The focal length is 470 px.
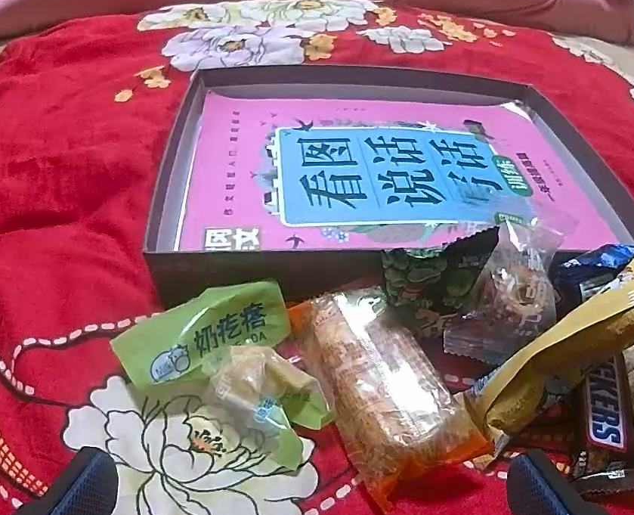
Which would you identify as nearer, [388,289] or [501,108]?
[388,289]

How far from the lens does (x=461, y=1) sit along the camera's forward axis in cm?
68.6

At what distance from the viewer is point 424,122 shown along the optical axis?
36.4 centimetres

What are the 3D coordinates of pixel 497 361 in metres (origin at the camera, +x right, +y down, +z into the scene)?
(0.076, 0.042, 0.183)

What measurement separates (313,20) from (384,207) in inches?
14.42

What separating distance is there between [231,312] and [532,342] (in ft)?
0.411

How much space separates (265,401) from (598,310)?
0.133 meters

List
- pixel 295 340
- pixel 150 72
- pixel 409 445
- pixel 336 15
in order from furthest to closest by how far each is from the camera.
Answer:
pixel 336 15 > pixel 150 72 > pixel 295 340 > pixel 409 445

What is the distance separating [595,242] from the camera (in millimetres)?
275

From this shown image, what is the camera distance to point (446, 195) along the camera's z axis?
0.294 meters

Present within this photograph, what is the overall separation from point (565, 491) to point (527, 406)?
0.094m

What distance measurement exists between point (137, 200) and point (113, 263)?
0.188 feet

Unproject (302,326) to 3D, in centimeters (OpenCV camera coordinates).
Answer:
(-0.6, 3.0, 20.6)

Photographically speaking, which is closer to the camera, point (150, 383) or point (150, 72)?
point (150, 383)

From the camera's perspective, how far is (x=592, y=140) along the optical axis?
1.216ft

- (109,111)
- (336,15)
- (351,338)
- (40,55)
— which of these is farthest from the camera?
(336,15)

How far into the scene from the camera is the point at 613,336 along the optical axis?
150mm

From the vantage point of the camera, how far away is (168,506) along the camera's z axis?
14.5 centimetres

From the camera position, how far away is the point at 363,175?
30.4 cm

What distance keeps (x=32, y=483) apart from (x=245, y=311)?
0.117m

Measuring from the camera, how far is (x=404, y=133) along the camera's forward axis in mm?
347

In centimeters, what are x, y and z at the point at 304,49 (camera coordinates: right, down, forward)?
(-1.3, -21.0, 43.7)

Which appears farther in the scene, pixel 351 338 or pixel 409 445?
pixel 351 338
